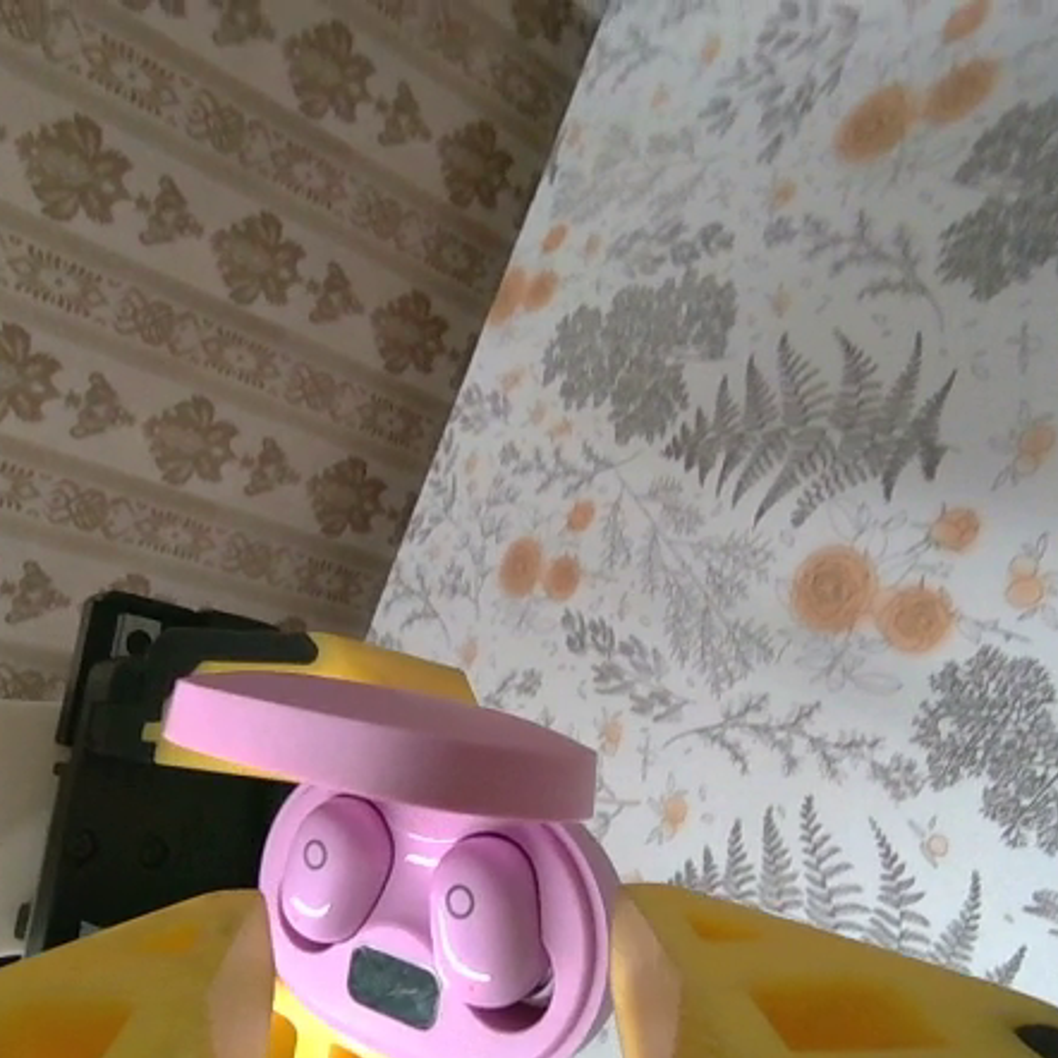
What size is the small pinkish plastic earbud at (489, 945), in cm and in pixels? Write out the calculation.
Actual span ≈ 2.1 cm
Endpoints: (472, 836), (499, 1006)
Span in the image = √((499 − 472)² + (1006 − 836)²) = 172 px
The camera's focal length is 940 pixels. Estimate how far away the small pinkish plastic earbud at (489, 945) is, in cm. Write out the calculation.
Distance from the camera = focal length × actual span / span in the image = 940 × 2.1 / 172 = 11.5 cm
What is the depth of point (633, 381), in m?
0.558
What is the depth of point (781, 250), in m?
0.492
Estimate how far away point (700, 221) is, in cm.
54.7
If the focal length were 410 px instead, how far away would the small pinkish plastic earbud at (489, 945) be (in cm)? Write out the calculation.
Distance from the camera = focal length × actual span / span in the image = 410 × 2.1 / 172 = 5.0 cm
